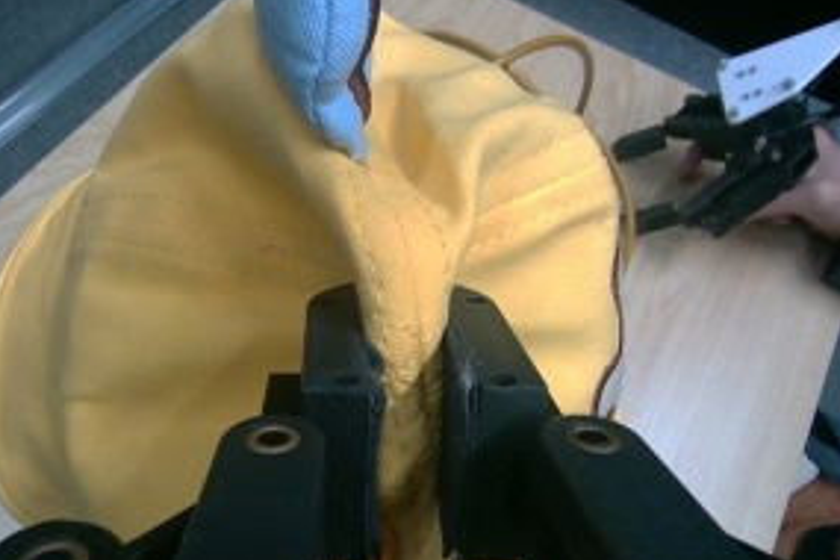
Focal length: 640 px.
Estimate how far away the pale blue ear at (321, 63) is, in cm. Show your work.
Actual size ≈ 1.4 cm
Endpoints: (272, 63), (369, 63)
Size in the image = 369 − 272 = 97 px
Depth = focal length × actual size ÷ size in the image = 640 × 1.4 ÷ 97 = 9.2 cm
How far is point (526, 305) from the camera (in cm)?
13.4
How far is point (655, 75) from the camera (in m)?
0.61
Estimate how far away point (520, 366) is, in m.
0.09
